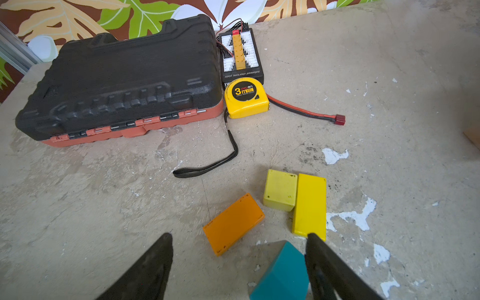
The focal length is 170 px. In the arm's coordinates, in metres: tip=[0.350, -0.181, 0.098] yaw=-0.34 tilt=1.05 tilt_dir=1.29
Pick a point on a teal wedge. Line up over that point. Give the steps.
Teal wedge: at (283, 272)
Where the gripper would land: (246, 254)
Error right in the picture ≈ 0.031 m
Error up in the picture ≈ -0.013 m
Picture right, in the arm's axes = (cos(yaw), sin(yaw)) = (cos(-0.34), sin(-0.34)) = (0.943, -0.333)
Picture up, in the arm's axes = (-sin(yaw), cos(yaw)) = (0.333, 0.943)
Move = error right × picture right + error up × picture up = 0.031 × (0.943, -0.333) + (-0.013) × (0.333, 0.943) = (0.025, -0.023) m
New position = tip + move = (0.350, -0.181) + (0.025, -0.023) = (0.375, -0.204) m
Length of the move = √(0.025² + (-0.023)²) = 0.034 m
Lined up to begin with (within 0.02 m)? 0.034 ≥ 0.02, so no
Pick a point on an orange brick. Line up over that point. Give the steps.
Orange brick: at (234, 224)
Where the gripper would land: (246, 254)
Error right in the picture ≈ -0.010 m
Error up in the picture ≈ 0.023 m
Picture right, in the arm's axes = (cos(yaw), sin(yaw)) = (cos(-0.34), sin(-0.34)) = (0.943, -0.333)
Picture up, in the arm's axes = (-sin(yaw), cos(yaw)) = (0.333, 0.943)
Move = error right × picture right + error up × picture up = -0.010 × (0.943, -0.333) + 0.023 × (0.333, 0.943) = (-0.002, 0.025) m
New position = tip + move = (0.350, -0.181) + (-0.002, 0.025) = (0.348, -0.156) m
Length of the move = √((-0.002)² + 0.025²) = 0.025 m
Lined up to begin with (within 0.02 m)? 0.025 ≥ 0.02, so no
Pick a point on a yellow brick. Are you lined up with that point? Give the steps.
Yellow brick: at (310, 203)
Where the gripper would land: (246, 254)
Error right in the picture ≈ 0.066 m
Error up in the picture ≈ 0.038 m
Picture right, in the arm's axes = (cos(yaw), sin(yaw)) = (cos(-0.34), sin(-0.34)) = (0.943, -0.333)
Picture up, in the arm's axes = (-sin(yaw), cos(yaw)) = (0.333, 0.943)
Move = error right × picture right + error up × picture up = 0.066 × (0.943, -0.333) + 0.038 × (0.333, 0.943) = (0.075, 0.014) m
New position = tip + move = (0.350, -0.181) + (0.075, 0.014) = (0.425, -0.167) m
Length of the move = √(0.075² + 0.014²) = 0.076 m
Lined up (within 0.02 m)? 0.076 ≥ 0.02, so no
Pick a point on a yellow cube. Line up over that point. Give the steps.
Yellow cube: at (280, 189)
Where the gripper would land: (246, 254)
Error right in the picture ≈ 0.037 m
Error up in the picture ≈ 0.048 m
Picture right, in the arm's axes = (cos(yaw), sin(yaw)) = (cos(-0.34), sin(-0.34)) = (0.943, -0.333)
Picture up, in the arm's axes = (-sin(yaw), cos(yaw)) = (0.333, 0.943)
Move = error right × picture right + error up × picture up = 0.037 × (0.943, -0.333) + 0.048 × (0.333, 0.943) = (0.051, 0.033) m
New position = tip + move = (0.350, -0.181) + (0.051, 0.033) = (0.401, -0.148) m
Length of the move = √(0.051² + 0.033²) = 0.061 m
Lined up to begin with (within 0.02 m)? 0.061 ≥ 0.02, so no
